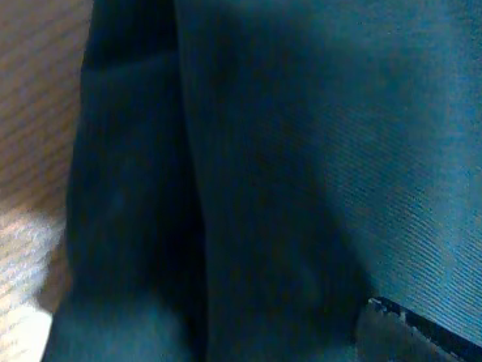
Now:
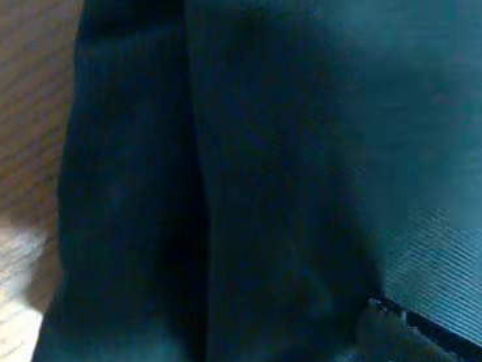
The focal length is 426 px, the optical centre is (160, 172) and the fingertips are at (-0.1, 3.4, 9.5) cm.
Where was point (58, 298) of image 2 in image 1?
[65, 301]
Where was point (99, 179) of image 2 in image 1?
[103, 191]
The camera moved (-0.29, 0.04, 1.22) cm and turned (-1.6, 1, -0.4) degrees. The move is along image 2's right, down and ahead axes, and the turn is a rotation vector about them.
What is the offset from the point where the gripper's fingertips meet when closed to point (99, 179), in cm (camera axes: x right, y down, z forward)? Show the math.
Match in image 1: (103, 191)
Lens distortion: small
Without the rotation = (103, 191) rotated by (1.6, -1, 0.4) degrees = (95, 179)
Shift in x = 95 − 99 = -4 px, too small to triangulate
Depth ≈ 10.5 cm
Right of the camera = (x − centre x) × depth ÷ focal length = (99 − 160) × 10.5 ÷ 426 = -1.5 cm
Down from the camera = (y − centre y) × depth ÷ focal length = (179 − 172) × 10.5 ÷ 426 = 0.2 cm
From the fingertips = (right, down, depth) − fingertips = (-1.5, 0.2, 10.5) − (-0.1, 3.4, 9.5) = (-1.4, -3.2, 1.0) cm
Between the fingers? no
